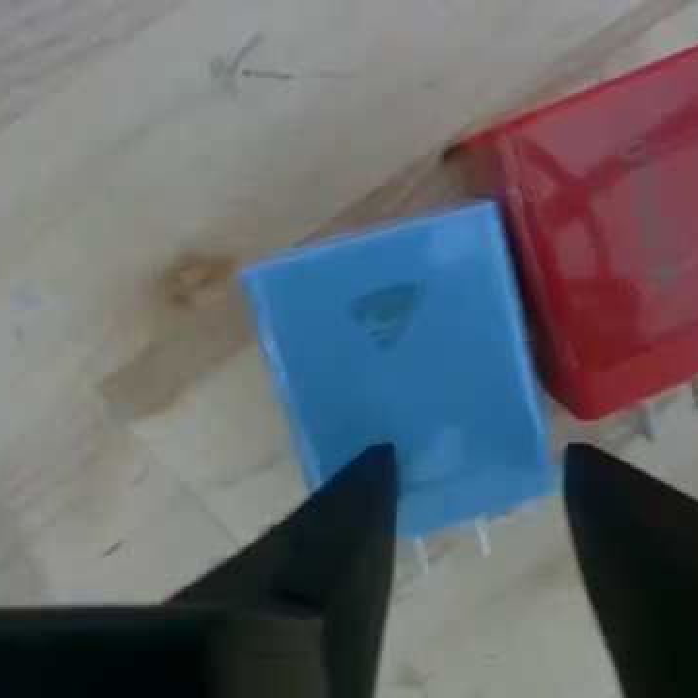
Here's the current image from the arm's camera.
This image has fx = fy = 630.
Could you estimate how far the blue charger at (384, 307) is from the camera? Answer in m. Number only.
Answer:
0.105
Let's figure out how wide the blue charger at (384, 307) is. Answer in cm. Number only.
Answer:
4.3
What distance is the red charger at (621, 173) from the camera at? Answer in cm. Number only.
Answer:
10.5
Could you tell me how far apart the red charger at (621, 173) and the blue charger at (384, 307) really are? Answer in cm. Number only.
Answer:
4.6
